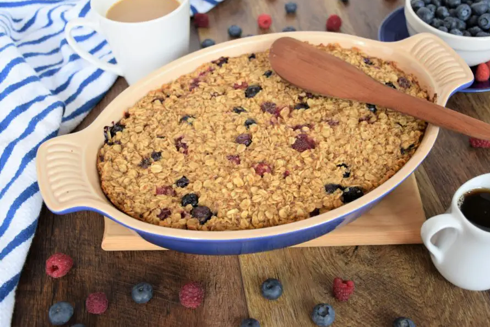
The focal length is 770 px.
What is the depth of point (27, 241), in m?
0.618
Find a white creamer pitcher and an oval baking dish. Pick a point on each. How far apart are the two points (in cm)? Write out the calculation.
White creamer pitcher: pixel (475, 242), depth ≈ 55.7 cm
Oval baking dish: pixel (84, 146), depth ≈ 60.4 cm
Difference across the image ≈ 30.2 cm
Depth difference = 60.4 - 55.7 = 4.7 cm
Straight-line distance = √(difference across the image² + depth difference²) = √(30.2² + 4.7²) = 30.6 cm
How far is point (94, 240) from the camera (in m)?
0.633
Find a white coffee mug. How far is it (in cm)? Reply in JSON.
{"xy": [137, 36], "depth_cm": 67.9}
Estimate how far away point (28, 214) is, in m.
0.628
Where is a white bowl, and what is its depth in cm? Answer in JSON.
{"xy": [469, 44], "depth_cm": 69.9}
